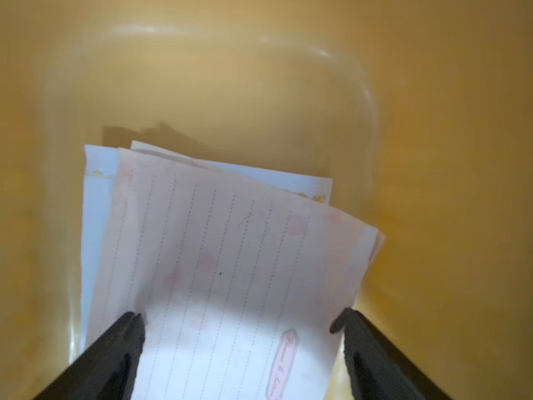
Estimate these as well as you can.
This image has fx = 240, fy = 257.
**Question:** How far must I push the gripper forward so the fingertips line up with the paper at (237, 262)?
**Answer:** 1.7 centimetres

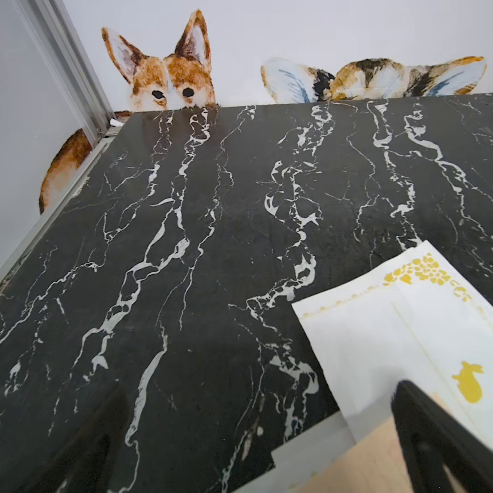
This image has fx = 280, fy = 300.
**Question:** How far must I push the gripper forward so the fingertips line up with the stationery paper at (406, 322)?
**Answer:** 6.1 centimetres

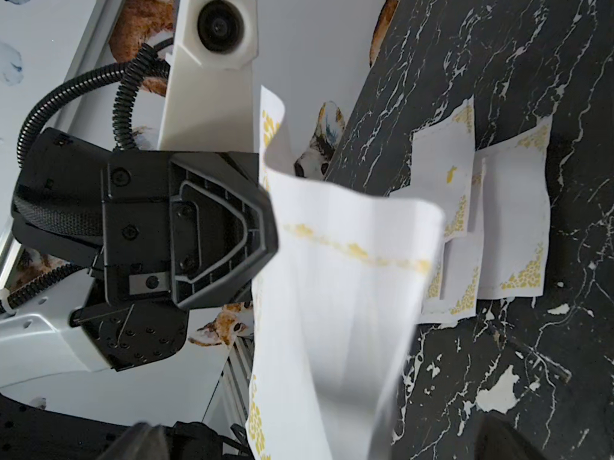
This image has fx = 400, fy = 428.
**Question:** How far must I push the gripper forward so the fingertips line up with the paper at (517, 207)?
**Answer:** 24.0 centimetres

